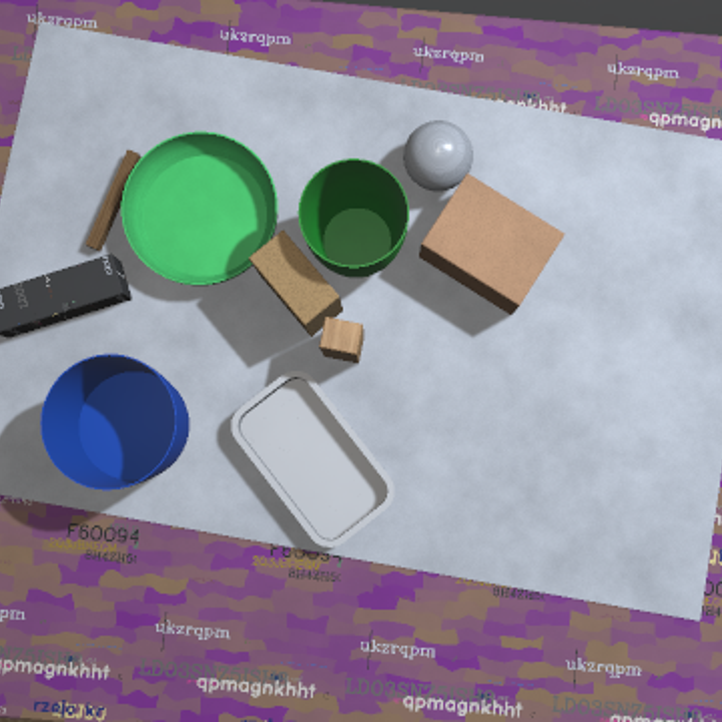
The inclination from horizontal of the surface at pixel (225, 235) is 0°.
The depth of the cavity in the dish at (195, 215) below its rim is 27 mm.
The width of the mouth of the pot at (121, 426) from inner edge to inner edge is 99 mm.
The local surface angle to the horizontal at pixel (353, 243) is 0°.
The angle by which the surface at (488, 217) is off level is 0°.
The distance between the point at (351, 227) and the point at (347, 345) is 127 mm.
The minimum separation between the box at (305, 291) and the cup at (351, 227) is 6 mm.
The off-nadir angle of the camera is 6°.
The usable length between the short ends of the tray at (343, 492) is 125 mm.
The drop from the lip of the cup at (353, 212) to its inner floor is 96 mm.
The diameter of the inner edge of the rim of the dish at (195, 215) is 123 mm.
